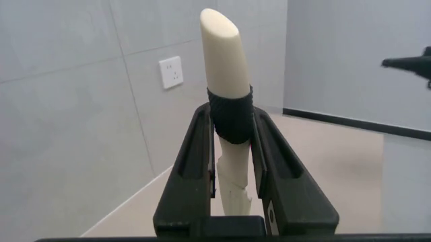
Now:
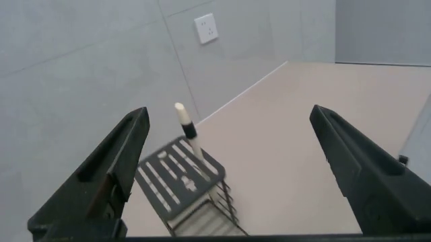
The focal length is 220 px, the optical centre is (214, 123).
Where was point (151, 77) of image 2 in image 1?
[97, 127]
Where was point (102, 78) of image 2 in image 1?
[21, 129]
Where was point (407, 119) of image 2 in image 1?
[371, 187]
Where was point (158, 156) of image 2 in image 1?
out of view
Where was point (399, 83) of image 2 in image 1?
[352, 145]
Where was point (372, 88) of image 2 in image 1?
[331, 148]
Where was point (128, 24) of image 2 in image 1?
[73, 59]
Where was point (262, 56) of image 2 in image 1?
hidden
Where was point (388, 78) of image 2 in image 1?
[343, 139]
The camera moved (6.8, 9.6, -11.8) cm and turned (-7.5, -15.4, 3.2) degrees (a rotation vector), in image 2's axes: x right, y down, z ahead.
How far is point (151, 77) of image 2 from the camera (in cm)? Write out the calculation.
Match in image 1: (97, 127)
Lens distortion: small
With the camera's turn undone = (97, 127) rotated by (7.5, 15.4, -3.2) degrees = (164, 103)
Shift in y = 103 - 77 = 26 px
Pixels from centre = 103 - 123 = -20 px
Depth = (focal length * move down - pixels from centre * move ahead) / shift = (220 * 9.6 - (-20) * (-11.8)) / 26 = (2112 - 236) / 26 = 1876 / 26 = 72.2 cm
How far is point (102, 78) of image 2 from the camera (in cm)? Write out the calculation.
Match in image 1: (21, 129)
Lens distortion: small
With the camera's turn undone = (21, 129) rotated by (7.5, 15.4, -3.2) degrees = (107, 109)
Shift in y = 109 - 78 = 31 px
Pixels from centre = 109 - 123 = -14 px
Depth = (focal length * move down - pixels from centre * move ahead) / shift = (220 * 9.6 - (-14) * (-11.8)) / 31 = (2112 - 165.2) / 31 = 1946.8 / 31 = 62.8 cm
